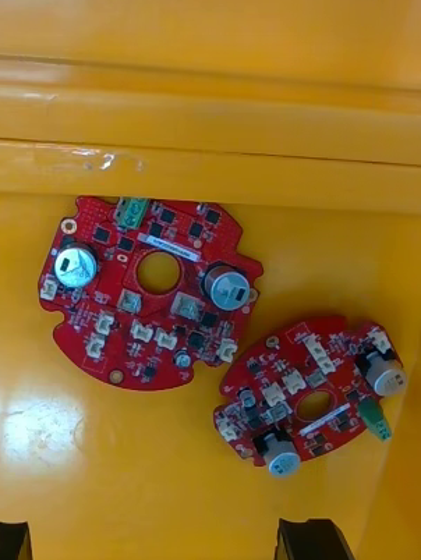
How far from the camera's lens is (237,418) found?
0.263 metres

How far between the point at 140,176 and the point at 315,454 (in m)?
0.190

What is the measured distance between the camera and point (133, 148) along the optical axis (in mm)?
157

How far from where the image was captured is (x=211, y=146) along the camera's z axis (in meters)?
0.160

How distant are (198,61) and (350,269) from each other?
112 millimetres

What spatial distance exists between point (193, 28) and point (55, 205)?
0.086 m

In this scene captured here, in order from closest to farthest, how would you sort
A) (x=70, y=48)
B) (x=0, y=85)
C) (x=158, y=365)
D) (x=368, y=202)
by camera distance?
(x=0, y=85) < (x=368, y=202) < (x=70, y=48) < (x=158, y=365)

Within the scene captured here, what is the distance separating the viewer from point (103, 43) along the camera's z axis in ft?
0.657

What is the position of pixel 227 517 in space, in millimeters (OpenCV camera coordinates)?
(9, 130, 300)

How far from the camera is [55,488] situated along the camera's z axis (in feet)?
0.897

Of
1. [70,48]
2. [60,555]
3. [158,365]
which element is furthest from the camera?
[60,555]

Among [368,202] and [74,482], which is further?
[74,482]

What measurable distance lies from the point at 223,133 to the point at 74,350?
0.120m

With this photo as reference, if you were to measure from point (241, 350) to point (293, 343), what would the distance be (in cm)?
2.5

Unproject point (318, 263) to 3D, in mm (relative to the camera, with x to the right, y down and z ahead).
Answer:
(47, -7, 249)

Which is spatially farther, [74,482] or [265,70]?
[74,482]

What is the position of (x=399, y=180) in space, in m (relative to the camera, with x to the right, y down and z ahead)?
(0.058, -0.031, 0.175)

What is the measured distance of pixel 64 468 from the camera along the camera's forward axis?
0.884 ft

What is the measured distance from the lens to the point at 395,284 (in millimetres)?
260

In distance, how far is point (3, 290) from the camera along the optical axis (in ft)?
0.748

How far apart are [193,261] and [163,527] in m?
0.157

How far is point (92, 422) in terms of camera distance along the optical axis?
0.261 m
